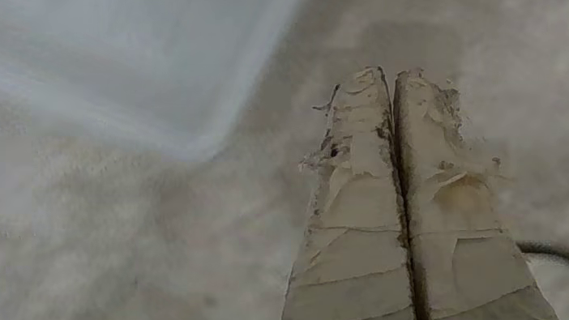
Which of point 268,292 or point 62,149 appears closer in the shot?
point 62,149

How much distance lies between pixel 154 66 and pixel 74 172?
7.7 cm

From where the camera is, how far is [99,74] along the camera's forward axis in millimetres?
251

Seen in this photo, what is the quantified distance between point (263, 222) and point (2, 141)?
13.7 cm

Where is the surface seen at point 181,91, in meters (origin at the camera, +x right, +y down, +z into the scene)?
(-0.048, -0.033, 0.254)

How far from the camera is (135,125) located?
26.6 centimetres

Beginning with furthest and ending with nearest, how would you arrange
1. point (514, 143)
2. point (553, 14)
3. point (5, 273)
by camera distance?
1. point (5, 273)
2. point (514, 143)
3. point (553, 14)

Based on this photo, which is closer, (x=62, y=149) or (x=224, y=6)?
(x=224, y=6)

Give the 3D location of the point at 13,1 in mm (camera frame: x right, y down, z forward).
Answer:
(-115, -68, 233)

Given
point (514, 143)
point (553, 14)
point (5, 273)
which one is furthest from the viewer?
point (5, 273)

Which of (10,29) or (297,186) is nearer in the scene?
(10,29)

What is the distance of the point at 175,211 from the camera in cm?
29.7

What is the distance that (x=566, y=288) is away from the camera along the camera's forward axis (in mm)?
337

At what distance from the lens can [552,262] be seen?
0.324 metres

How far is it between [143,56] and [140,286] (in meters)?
0.152

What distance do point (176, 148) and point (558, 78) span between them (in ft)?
0.645

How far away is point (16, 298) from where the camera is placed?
13.39 inches

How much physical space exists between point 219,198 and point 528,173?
0.566 feet

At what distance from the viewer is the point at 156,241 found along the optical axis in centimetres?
31.1

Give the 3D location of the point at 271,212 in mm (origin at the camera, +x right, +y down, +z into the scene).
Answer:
(-6, 29, 296)

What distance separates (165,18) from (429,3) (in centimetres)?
11.8

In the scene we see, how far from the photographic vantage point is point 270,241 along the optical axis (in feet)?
1.015

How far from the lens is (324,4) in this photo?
228 millimetres
